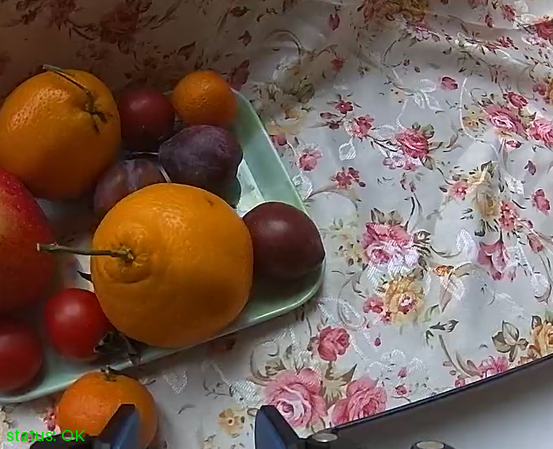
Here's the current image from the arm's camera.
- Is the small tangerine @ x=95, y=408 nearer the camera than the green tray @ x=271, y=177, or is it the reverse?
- The small tangerine, by the look of it.
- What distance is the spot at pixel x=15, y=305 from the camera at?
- It's 18.2 centimetres away.
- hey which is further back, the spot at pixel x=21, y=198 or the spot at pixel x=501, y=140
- The spot at pixel x=501, y=140 is deeper.
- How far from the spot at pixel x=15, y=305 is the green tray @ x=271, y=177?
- My estimate is 14.0 centimetres.
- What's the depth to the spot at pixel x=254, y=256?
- About 21.0 centimetres from the camera.
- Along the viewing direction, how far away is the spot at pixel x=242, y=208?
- Depth: 24.7 centimetres.
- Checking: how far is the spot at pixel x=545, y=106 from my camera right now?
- Around 31.1 centimetres.
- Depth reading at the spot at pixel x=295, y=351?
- Maybe 21.6 centimetres.
